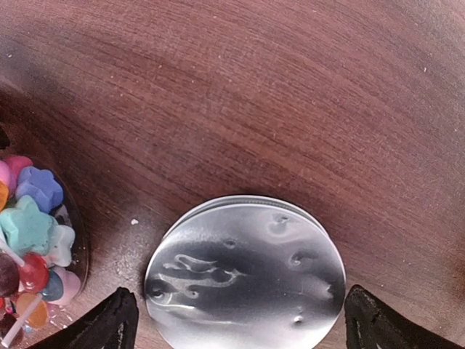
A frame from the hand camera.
distance from camera to the round silver lid (meters): 0.087
wrist image vertical delta from the gripper's centerline to the round silver lid (meters; count up as positive): 0.017
